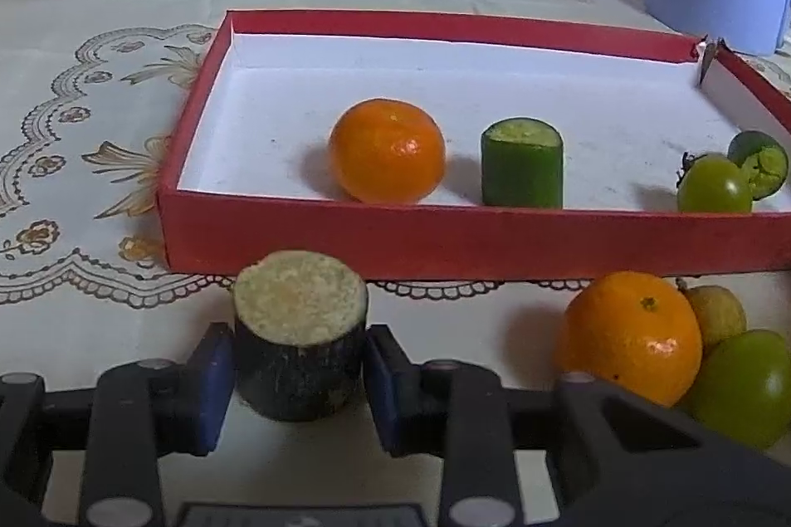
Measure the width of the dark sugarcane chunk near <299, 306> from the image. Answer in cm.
I'd estimate 3.0 cm.

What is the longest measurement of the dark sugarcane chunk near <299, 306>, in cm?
I'd say 4.4 cm.

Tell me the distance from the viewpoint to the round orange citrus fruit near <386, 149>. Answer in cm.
Around 22.4 cm.

